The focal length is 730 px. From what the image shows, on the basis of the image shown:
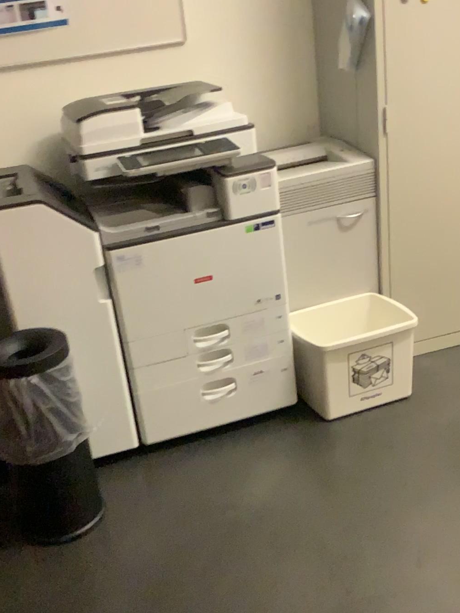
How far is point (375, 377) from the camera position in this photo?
2.58m

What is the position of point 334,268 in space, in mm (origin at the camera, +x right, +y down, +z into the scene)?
(390, -144, 2741)

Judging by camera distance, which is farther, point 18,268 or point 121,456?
point 121,456

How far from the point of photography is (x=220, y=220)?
7.52ft

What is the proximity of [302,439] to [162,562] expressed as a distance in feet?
2.34

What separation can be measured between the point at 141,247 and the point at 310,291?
774 millimetres

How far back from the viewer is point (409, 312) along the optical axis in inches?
112

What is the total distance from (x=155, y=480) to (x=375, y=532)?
74 centimetres

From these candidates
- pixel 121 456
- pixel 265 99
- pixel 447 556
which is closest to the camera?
pixel 447 556

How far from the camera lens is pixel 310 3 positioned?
2.73 metres

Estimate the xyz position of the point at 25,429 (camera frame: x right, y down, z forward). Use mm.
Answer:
(-558, 335, 1955)

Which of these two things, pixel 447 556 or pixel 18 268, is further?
pixel 18 268

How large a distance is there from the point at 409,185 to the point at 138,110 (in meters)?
1.03

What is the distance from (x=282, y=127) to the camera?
2.96 m

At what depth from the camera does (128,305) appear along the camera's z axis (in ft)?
7.50

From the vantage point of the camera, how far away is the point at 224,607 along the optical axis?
5.99 ft

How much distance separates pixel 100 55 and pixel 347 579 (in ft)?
6.45

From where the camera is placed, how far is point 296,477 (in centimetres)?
230

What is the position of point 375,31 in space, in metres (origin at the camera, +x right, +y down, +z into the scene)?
(0.48, -0.90, 2.42)

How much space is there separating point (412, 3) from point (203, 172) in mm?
908

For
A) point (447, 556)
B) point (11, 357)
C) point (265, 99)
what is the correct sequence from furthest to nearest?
1. point (265, 99)
2. point (11, 357)
3. point (447, 556)

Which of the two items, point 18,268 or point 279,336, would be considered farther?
point 279,336

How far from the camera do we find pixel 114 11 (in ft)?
8.60
